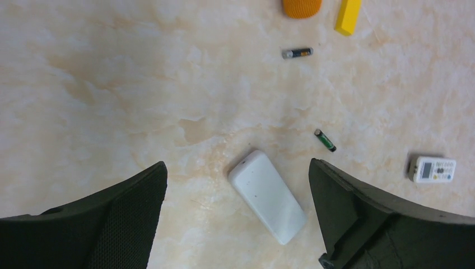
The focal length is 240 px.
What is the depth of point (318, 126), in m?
0.342
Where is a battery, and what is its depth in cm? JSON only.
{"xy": [324, 139], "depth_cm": 33.8}
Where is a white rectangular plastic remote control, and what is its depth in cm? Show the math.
Pixel: (432, 170)
Edge pixels: (432, 182), (433, 157)
Size in the image = sqrt((433 - 432)**2 + (182 - 157)**2) = 25 px
Actual size ~ 4.9 cm
Depth = focal length * actual size / size in the image = 240 * 4.9 / 25 = 47.0 cm
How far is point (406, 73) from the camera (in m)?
0.412
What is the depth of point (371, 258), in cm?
8.0
